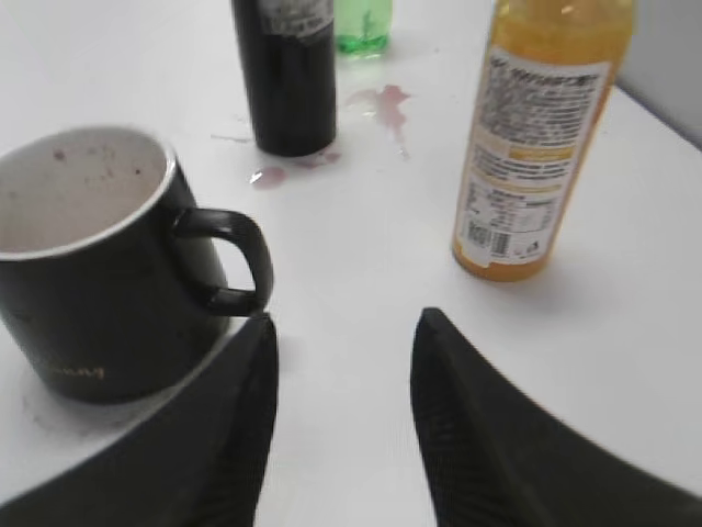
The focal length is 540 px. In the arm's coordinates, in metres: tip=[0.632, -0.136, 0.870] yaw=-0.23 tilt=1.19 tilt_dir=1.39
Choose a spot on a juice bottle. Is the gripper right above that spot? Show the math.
Juice bottle: at (540, 132)
Where the gripper would land: (381, 515)
Error right in the picture: about 0.073 m
Error up in the picture: about 0.109 m
Picture right, in the arm's axes = (cos(yaw), sin(yaw)) = (cos(-0.23), sin(-0.23)) = (0.974, -0.228)
Picture up, in the arm's axes = (-sin(yaw), cos(yaw)) = (0.228, 0.974)
Move = error right * picture right + error up * picture up = 0.073 * (0.974, -0.228) + 0.109 * (0.228, 0.974) = (0.096, 0.090) m
Goal = tip + move = (0.632, -0.136) + (0.096, 0.090) = (0.728, -0.046) m
Length of the move = sqrt(0.096^2 + 0.090^2) = 0.132 m
Lined up (within 0.02 m)? 0.132 >= 0.02, so no
